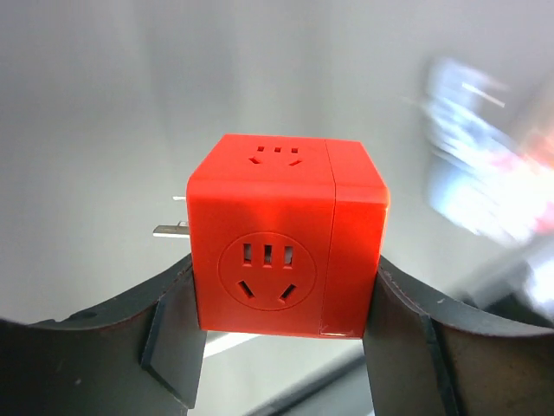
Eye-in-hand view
Operator: What is the direct line distance between the point at [132, 249] and the point at [166, 295]?
A: 17.4 centimeters
B: 8.3 centimeters
Robot: A
Operator: How much further away from here is the point at [404, 115] than the point at [197, 317]?
A: 22.7 centimeters
B: 7.0 centimeters
C: 12.6 centimeters
Robot: A
Operator: Camera-wise, the point at [167, 185] or the point at [166, 295], which is closer?
A: the point at [166, 295]
B: the point at [167, 185]
Robot: A
Operator: nearer the camera? the point at [132, 249] or the point at [50, 113]
A: the point at [50, 113]
B: the point at [132, 249]
Robot: A
Operator: Depth reading at the point at [194, 197]?
A: 9.3 centimeters
B: 4.4 centimeters
Robot: A
